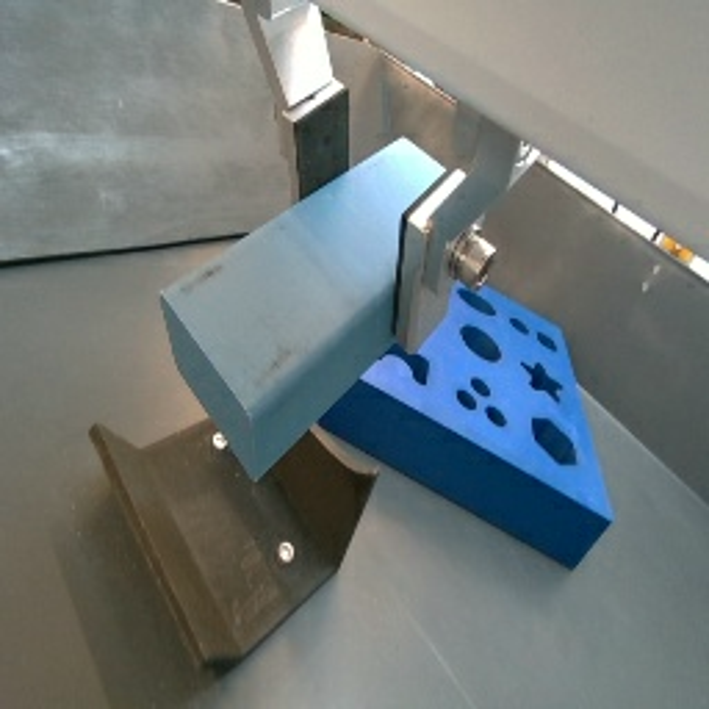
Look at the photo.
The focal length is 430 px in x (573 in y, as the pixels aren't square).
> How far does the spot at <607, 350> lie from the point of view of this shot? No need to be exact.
53 centimetres.
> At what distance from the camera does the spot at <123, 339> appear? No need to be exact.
34 centimetres.
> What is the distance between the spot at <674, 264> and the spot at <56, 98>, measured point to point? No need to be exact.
65 centimetres.
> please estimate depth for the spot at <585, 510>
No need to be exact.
33 centimetres.
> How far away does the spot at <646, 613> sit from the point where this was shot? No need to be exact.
35 centimetres.
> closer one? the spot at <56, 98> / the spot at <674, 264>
The spot at <56, 98>.
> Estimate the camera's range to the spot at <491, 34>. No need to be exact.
7 centimetres.
